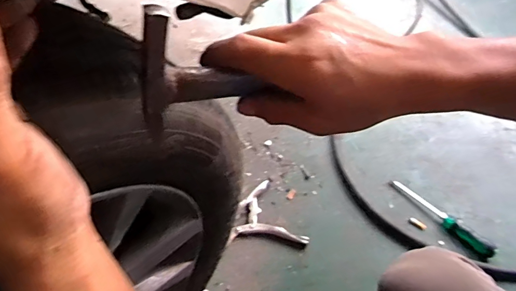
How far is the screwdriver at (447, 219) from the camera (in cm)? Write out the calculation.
Opposite edges: (389, 183), (494, 255)
Actual size parallel to the image plane ≈ 28.9 cm
Apparent size = √((494 - 389)² + (255 - 183)²) = 127 px
Focal length ≈ 410 px
Depth = focal length × actual size / apparent size = 410 × 28.9 / 127 = 93.3 cm
